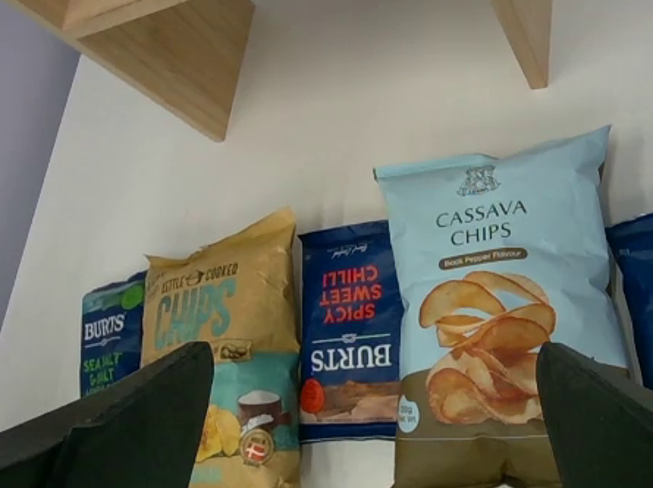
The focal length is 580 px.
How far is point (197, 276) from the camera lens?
0.563m

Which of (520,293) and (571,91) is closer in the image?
(520,293)

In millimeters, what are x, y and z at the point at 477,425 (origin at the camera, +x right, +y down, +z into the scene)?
(100, 120, 366)

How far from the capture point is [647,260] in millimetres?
383

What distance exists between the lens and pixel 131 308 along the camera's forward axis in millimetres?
652

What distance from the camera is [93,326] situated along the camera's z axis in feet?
2.254

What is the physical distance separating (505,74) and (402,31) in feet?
0.455

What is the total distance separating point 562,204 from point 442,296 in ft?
0.338

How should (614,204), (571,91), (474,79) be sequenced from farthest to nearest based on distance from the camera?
(474,79) → (571,91) → (614,204)

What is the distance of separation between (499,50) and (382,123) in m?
0.132

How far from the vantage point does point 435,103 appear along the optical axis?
0.559 metres

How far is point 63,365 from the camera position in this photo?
0.747 meters

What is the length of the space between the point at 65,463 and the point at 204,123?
64.2cm

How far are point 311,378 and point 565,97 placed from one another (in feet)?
1.083

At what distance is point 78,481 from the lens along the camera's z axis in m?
0.085

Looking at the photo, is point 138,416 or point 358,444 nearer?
point 138,416

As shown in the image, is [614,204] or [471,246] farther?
[614,204]

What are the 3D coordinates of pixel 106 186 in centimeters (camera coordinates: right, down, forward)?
(-30.1, -7.8, 82.4)

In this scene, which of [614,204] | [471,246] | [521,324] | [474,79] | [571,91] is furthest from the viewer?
[474,79]

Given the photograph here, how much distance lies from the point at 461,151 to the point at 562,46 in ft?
0.418

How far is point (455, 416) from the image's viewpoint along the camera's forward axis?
37.5 centimetres

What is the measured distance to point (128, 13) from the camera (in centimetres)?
51.2

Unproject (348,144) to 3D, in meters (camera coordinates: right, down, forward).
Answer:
(0.024, -0.103, 0.603)
